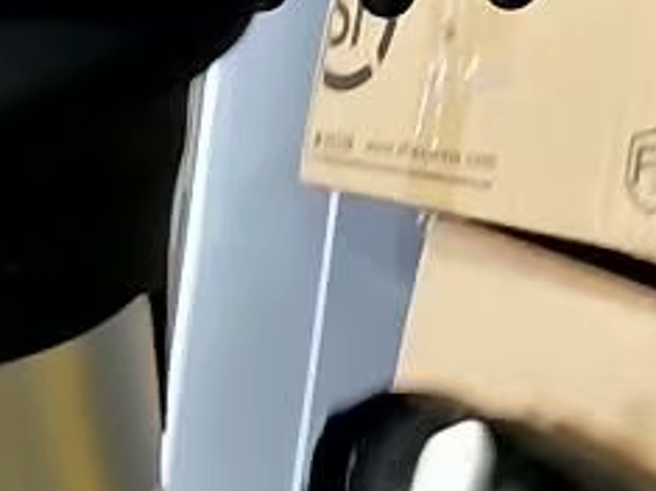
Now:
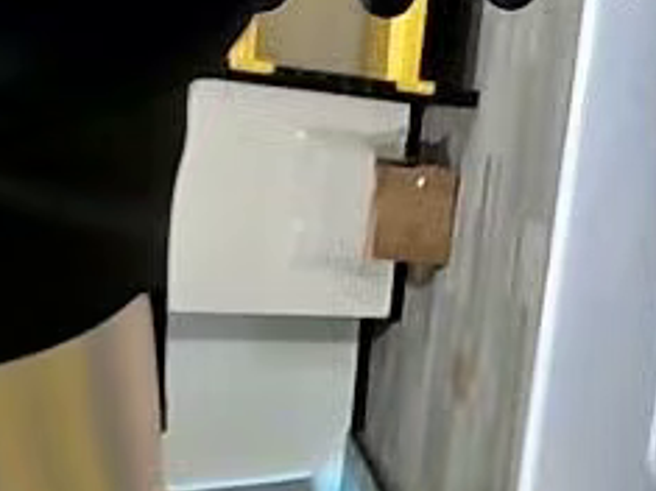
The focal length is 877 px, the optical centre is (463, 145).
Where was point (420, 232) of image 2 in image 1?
hidden
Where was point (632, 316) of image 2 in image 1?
[267, 365]
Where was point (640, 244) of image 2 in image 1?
[275, 288]
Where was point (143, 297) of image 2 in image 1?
on the gripper
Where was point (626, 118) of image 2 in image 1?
[256, 157]
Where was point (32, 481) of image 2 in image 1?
on the gripper
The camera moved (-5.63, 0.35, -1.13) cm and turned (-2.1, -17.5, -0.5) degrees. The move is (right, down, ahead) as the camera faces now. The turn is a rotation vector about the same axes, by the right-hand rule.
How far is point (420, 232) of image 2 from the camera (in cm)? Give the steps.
Match in image 1: hidden, so can't triangulate
Depth by eye ≈ 177.7 cm
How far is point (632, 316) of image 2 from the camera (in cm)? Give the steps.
Match in image 1: (267, 365)
Lens distortion: small
Without the rotation = (267, 365) rotated by (2.1, 17.5, 0.5) degrees = (537, 326)
Shift in x = 537 - 632 = -95 px
Pixels from centre = 537 - 463 = 74 px
Depth = (focal length · move right - pixels from centre · move ahead) / shift = (877 · (-5.63) - 74 · (-1.13)) / (-95) = (-4937.51 - (-83.62)) / (-95) = -4853.89 / (-95) = 51.1 cm
